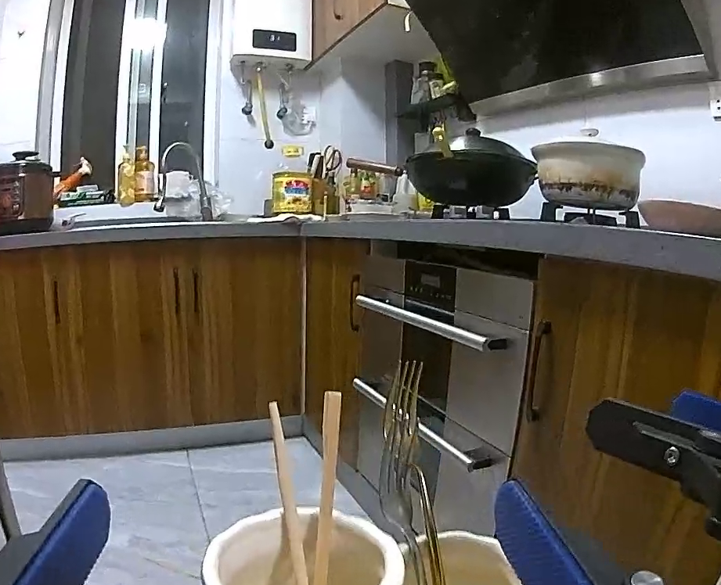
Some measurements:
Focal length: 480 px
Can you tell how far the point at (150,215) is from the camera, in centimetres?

It's 183.7 centimetres away.

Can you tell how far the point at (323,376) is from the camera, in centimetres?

It's 153.5 centimetres away.

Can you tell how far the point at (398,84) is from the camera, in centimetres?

It's 195.7 centimetres away.

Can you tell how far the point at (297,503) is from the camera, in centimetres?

It's 129.1 centimetres away.

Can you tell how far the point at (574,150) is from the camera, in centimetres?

It's 83.1 centimetres away.

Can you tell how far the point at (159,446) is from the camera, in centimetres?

It's 151.1 centimetres away.

